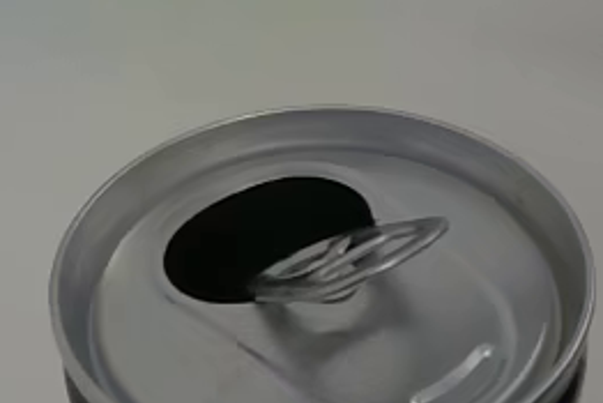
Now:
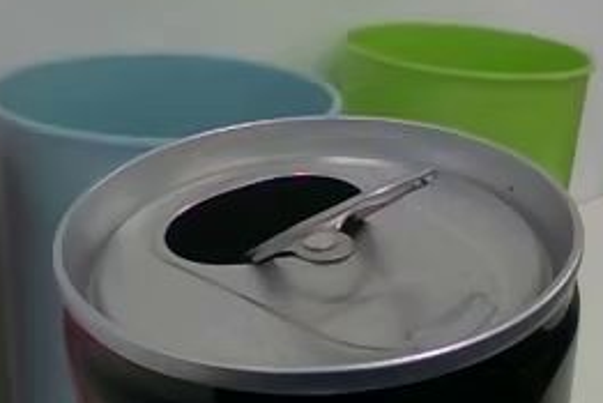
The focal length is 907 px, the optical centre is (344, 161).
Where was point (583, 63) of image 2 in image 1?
out of view
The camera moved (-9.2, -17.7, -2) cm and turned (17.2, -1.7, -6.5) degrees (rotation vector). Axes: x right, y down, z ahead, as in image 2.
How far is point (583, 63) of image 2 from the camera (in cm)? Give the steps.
Match in image 1: out of view, so can't triangulate
Depth by eye: about 58.1 cm
